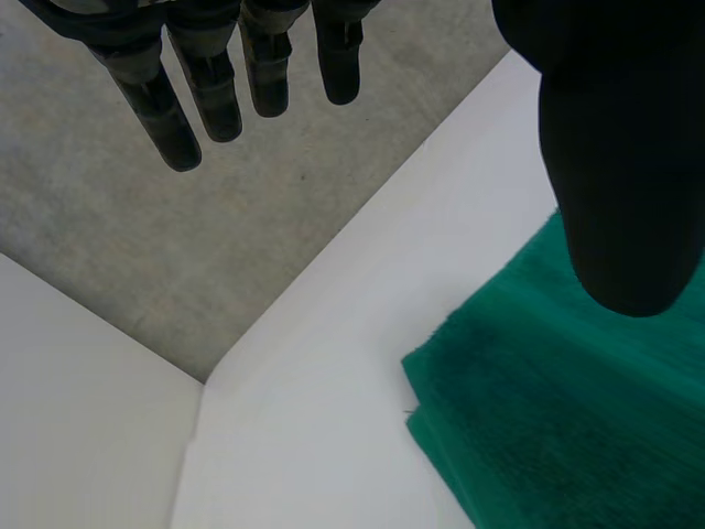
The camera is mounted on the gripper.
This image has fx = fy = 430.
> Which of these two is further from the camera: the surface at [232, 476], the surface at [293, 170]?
surface at [293, 170]
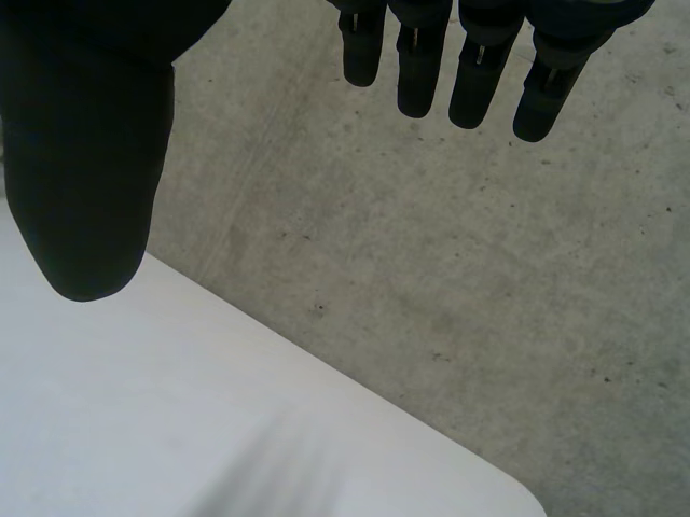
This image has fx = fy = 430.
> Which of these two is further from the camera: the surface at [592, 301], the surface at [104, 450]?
surface at [592, 301]
